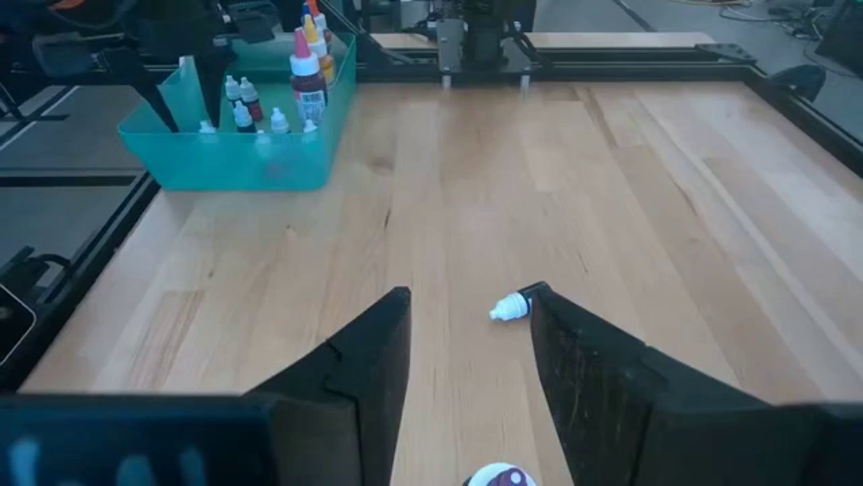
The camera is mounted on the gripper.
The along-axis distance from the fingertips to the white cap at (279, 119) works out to 0.370 m.
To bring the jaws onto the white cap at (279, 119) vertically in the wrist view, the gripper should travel 0.014 m up.
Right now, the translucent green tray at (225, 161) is 0.367 m from the gripper tips.
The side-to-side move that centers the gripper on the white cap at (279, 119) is 0.166 m left.
